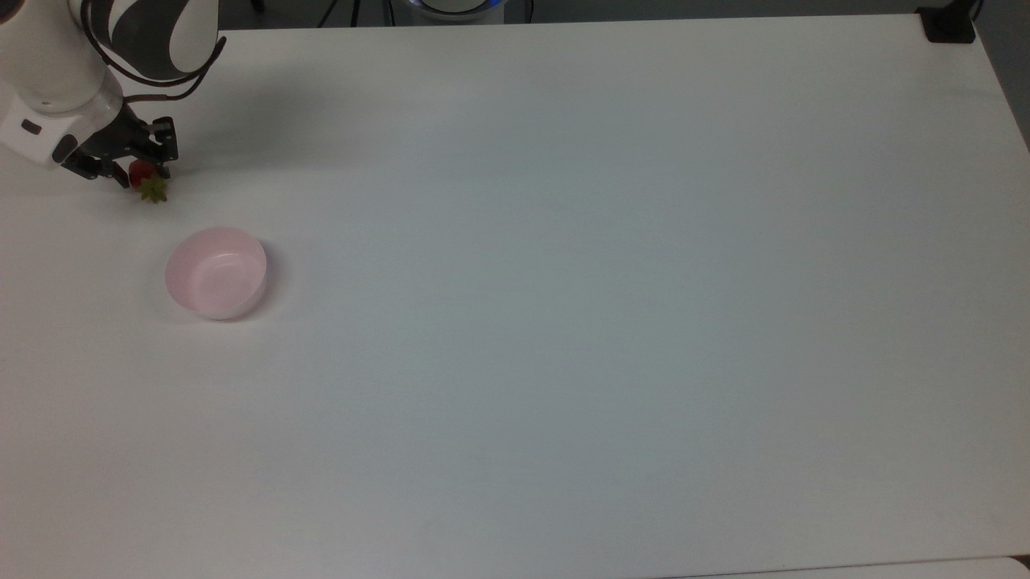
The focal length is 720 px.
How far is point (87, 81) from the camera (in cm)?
71.7
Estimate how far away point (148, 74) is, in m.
0.697
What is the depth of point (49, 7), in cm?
63.9
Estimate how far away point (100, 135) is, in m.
0.787
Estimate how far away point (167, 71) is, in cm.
69.3
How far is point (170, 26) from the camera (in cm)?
66.5
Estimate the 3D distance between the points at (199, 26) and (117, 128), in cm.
19.4
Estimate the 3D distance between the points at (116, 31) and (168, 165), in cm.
29.2
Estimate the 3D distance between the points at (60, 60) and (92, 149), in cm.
15.5
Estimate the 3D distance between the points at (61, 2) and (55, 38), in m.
0.039
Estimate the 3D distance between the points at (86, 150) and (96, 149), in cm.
1.6
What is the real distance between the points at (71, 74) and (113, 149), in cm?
14.2
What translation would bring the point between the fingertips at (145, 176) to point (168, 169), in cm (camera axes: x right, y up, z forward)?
3.6, 0.8, -1.0
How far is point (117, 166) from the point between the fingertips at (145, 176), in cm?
3.9
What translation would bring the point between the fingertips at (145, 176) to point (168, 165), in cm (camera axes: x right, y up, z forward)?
3.7, 1.3, -1.2
